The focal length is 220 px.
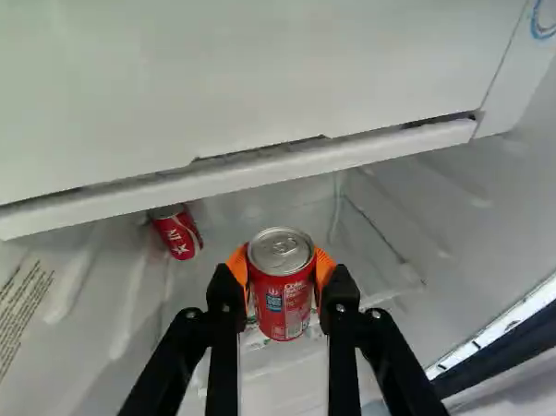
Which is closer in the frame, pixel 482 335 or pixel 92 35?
pixel 92 35

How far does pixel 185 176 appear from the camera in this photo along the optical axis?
134mm

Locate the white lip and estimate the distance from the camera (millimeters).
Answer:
(301, 165), 152 millimeters

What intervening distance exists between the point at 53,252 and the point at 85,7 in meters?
0.186

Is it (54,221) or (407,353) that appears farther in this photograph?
(54,221)

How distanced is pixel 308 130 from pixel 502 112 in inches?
6.33

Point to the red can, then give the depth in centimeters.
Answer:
(286,308), 16.0 centimeters

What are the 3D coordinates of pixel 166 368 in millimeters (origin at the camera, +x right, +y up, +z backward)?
(-49, -70, -92)

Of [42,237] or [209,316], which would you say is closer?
[209,316]

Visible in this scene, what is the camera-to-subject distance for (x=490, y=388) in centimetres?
24.2

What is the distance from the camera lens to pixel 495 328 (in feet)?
0.773

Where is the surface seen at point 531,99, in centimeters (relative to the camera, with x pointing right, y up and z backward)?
(19.6, 8.5, -16.3)

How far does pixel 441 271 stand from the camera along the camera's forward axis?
286 mm

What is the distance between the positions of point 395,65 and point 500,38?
72mm

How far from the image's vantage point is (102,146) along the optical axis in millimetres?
106

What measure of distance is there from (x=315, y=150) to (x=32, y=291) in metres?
0.222

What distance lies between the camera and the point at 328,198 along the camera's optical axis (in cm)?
52.6

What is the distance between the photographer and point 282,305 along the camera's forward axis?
0.158m

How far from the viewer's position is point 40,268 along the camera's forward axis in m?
0.161
